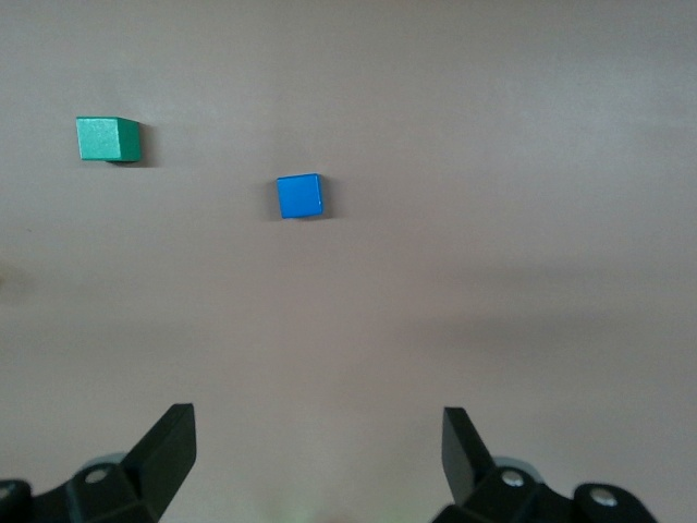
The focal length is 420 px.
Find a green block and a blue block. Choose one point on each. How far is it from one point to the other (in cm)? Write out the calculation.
Green block: pixel (107, 138), depth ≈ 49.1 cm
Blue block: pixel (298, 191), depth ≈ 50.9 cm
Offset in the image plane ≈ 23.1 cm
Depth offset = 50.9 - 49.1 = 1.8 cm
Straight-line distance = √(offset in the image plane² + depth offset²) = √(23.1² + 1.8²) = 23.2 cm
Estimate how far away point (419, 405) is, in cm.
62.0
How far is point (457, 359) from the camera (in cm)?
60.6
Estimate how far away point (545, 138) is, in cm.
54.7
